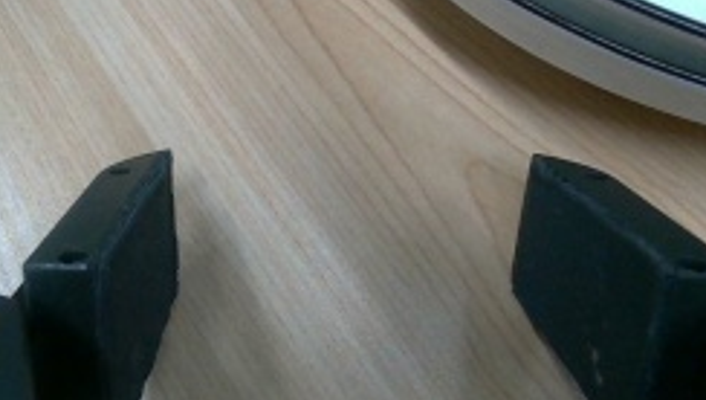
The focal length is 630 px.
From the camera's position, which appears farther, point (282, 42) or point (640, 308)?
point (282, 42)

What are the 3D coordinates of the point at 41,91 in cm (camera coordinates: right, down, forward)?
(-6.3, -2.2, 12.0)

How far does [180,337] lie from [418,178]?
51 millimetres

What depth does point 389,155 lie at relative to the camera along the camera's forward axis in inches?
4.73

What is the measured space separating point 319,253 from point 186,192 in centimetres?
2.7

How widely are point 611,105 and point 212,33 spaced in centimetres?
8.3

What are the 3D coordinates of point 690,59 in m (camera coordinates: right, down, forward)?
(0.046, -0.019, 0.090)

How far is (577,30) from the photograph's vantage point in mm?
94

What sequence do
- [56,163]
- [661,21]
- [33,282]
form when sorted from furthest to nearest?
[56,163], [661,21], [33,282]

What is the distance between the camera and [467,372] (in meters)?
0.103

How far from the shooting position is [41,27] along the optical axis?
0.127 meters

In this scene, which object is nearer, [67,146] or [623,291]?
[623,291]

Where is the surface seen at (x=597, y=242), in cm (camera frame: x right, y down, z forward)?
(2.9, 0.5, 7.8)

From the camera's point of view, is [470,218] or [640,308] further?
[470,218]

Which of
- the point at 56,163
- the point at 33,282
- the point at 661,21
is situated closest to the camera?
the point at 33,282

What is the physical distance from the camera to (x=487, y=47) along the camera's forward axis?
0.441 ft

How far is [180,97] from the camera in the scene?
12.2 centimetres

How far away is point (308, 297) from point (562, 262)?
0.041 metres

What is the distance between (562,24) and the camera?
95 mm

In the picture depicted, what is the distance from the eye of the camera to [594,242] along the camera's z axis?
79 mm

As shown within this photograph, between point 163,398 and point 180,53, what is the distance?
69 millimetres

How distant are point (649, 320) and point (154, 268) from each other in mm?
58

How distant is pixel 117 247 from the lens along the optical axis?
6.7cm
